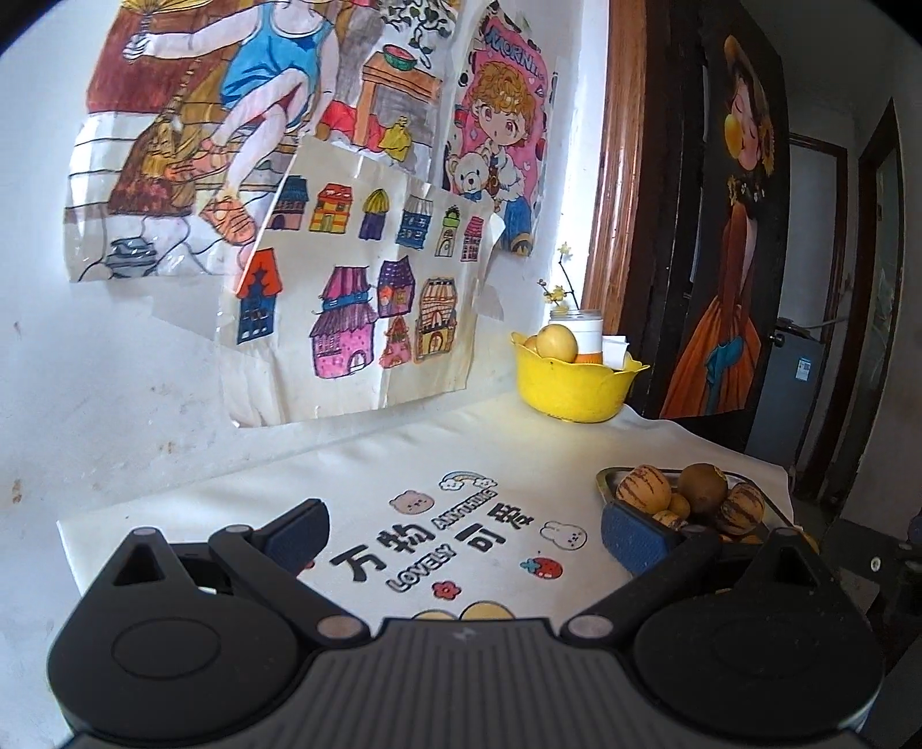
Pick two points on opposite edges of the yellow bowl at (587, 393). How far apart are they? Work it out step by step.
Actual size ~ 16.5 cm
Edges: (517, 372), (627, 393)
Apparent size = sqrt((627 - 517)**2 + (393 - 372)**2) = 112 px
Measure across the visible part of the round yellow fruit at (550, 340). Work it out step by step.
Actual size ~ 5.8 cm
Edges: (535, 337), (577, 346)
Apparent size = sqrt((577 - 535)**2 + (346 - 337)**2) = 43 px
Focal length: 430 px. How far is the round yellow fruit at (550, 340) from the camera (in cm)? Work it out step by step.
Depth = focal length * actual size / apparent size = 430 * 5.8 / 43 = 58.0 cm
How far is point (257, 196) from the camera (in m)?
0.292
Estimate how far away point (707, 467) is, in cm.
37.7
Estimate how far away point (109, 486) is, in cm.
24.7
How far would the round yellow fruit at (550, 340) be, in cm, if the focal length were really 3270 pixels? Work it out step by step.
Depth = focal length * actual size / apparent size = 3270 * 5.8 / 43 = 441.1 cm
